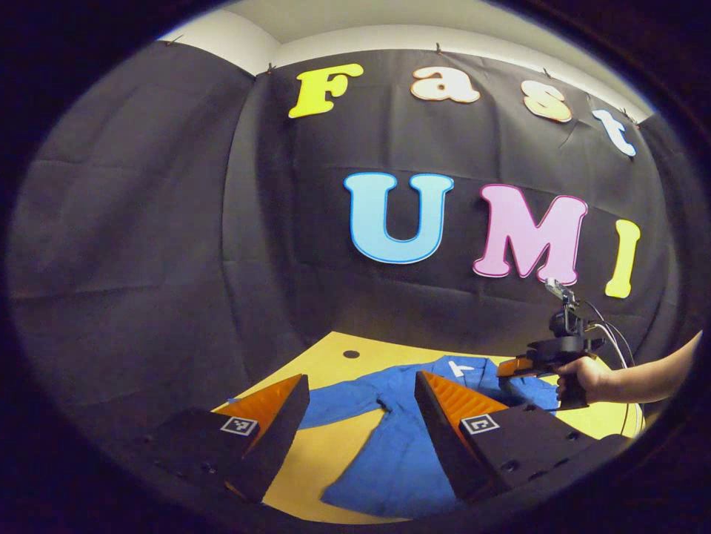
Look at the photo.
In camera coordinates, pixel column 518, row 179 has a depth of 21 in.
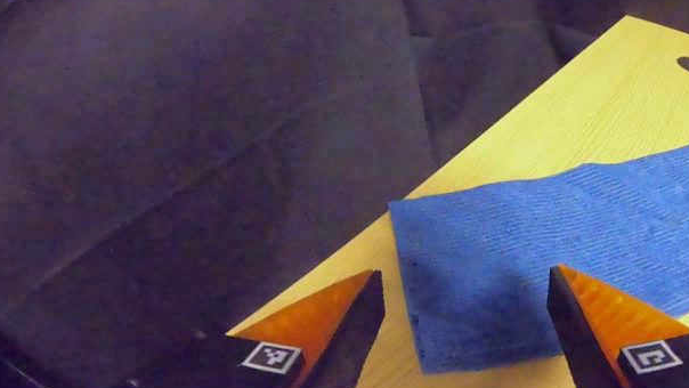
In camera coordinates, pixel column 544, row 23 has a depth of 18 in.
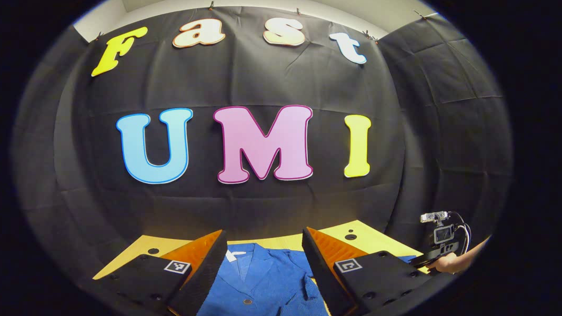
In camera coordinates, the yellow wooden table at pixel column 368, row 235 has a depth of 24 in.
